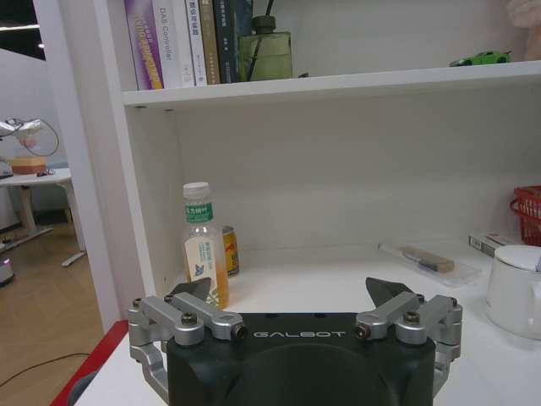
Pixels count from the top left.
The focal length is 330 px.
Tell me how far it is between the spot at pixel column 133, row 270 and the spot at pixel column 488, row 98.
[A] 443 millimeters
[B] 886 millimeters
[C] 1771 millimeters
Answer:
B
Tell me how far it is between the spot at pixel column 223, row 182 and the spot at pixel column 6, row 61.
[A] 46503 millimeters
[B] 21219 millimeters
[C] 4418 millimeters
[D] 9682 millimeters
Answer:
C
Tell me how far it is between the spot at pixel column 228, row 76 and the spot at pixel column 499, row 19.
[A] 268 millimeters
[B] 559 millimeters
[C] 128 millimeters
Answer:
B
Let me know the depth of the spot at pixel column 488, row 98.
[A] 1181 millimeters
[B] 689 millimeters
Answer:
B
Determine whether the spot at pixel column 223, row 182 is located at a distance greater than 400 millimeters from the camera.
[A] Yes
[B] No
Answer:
A
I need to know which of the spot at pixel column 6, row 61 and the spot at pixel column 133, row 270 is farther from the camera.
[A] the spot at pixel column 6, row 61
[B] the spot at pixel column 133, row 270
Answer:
A
